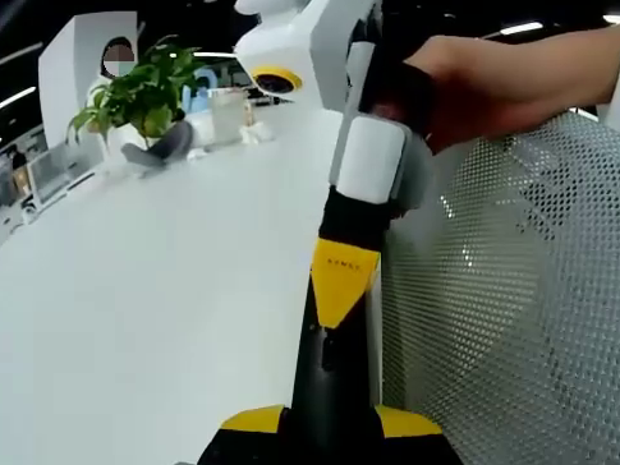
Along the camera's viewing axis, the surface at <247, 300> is 18 centimeters out.
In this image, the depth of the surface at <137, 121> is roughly 50 centimeters.
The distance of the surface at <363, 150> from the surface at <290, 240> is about 16 centimeters.
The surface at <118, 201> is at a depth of 40 centimeters.
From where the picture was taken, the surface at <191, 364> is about 14 centimeters away.
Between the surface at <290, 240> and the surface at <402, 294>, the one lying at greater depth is the surface at <290, 240>.
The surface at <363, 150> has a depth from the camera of 9 centimeters.
